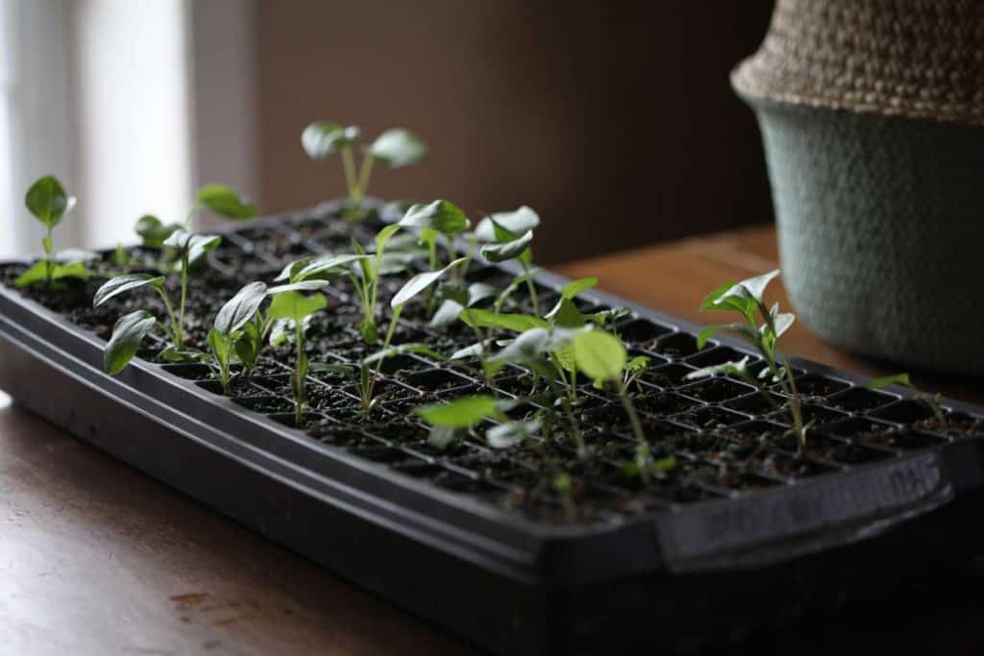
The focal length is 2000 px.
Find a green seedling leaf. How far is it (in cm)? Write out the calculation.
Location: (502, 321)
Endpoints: (460, 317), (549, 325)
Apparent size = √((549 - 460)² + (325 - 317)²) = 89 px
Physical size ≈ 4.7 cm
Distance from the camera = focal length × physical size / apparent size = 2000 × 4.7 / 89 = 105.6 cm
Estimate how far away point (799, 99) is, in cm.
127.6
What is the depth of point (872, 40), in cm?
124.3
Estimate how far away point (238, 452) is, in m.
1.048
